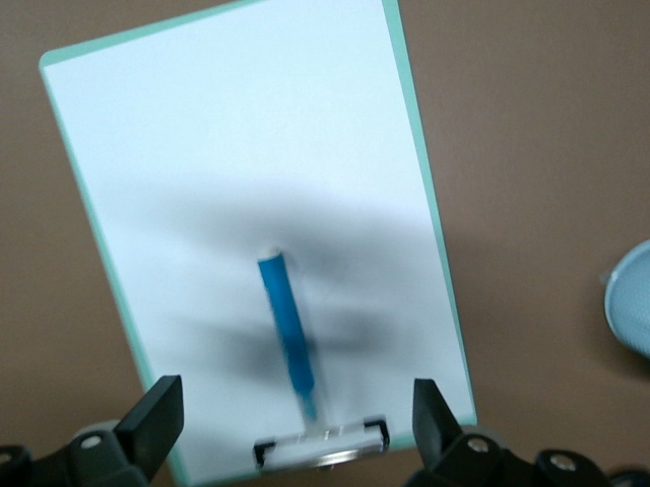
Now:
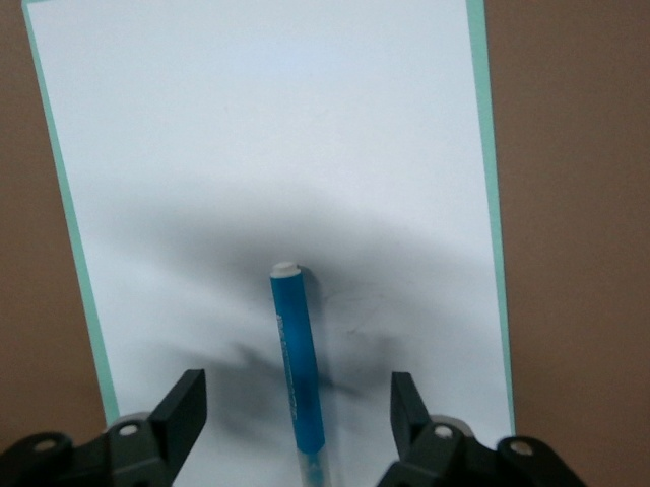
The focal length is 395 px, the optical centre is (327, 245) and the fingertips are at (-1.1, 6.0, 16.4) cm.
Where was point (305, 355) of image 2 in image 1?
[291, 321]
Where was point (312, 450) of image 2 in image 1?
[305, 390]
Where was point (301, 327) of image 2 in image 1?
[285, 298]
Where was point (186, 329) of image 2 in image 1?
[197, 302]
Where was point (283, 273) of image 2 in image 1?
[267, 256]
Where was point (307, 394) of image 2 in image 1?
[296, 351]
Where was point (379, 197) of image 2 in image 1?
[336, 187]
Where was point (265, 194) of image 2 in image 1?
[247, 192]
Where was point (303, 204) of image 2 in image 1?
[278, 198]
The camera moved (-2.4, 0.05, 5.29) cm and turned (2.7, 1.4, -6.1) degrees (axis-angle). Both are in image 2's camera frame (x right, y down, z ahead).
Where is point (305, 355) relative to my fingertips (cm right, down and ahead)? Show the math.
In image 1: (291, 321)
Lens distortion: small
Corrected for the turn = (291, 321) rotated by (-2.7, -1.4, 6.1) degrees = (272, 336)
Shift in x = 272 - 305 = -33 px
Pixels from centre = 272 - 327 = -55 px
Depth = (focal length * move right - pixels from centre * move ahead) / shift = (395 * (-2.4) - (-55) * 5.29) / (-33) = (-948 - (-290.95)) / (-33) = -657.05 / (-33) = 19.9 cm
Right of the camera = (x - centre x) * depth / focal length = (305 - 327) * 19.9 / 395 = -1.1 cm
Down from the camera = (y - centre y) * depth / focal length = (355 - 245) * 19.9 / 395 = 5.5 cm
Offset = (right, down, depth) - fingertips = (-1.1, 5.5, 19.9) - (-1.1, 6.0, 16.4) = (0.0, -0.5, 3.5) cm
Between the fingers? no
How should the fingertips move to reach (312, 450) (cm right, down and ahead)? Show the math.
In image 1: (305, 390)
Lens distortion: small
Corrected for the turn = (305, 390) rotated by (-2.7, -1.4, 6.1) degrees = (278, 408)
Shift in y = 408 - 450 = -42 px
Pixels from centre = 408 - 245 = 163 px
Depth = (focal length * move down - pixels from centre * move ahead) / shift = (395 * 0.05 - 163 * 5.29) / (-42) = (19.75 - 862.27) / (-42) = -842.52 / (-42) = 20.1 cm
Right of the camera = (x - centre x) * depth / focal length = (312 - 327) * 20.1 / 395 = -0.8 cm
Down from the camera = (y - centre y) * depth / focal length = (450 - 245) * 20.1 / 395 = 10.4 cm
Offset = (right, down, depth) - fingertips = (-0.8, 10.4, 20.1) - (-1.1, 6.0, 16.4) = (0.3, 4.4, 3.7) cm
Between the fingers? no
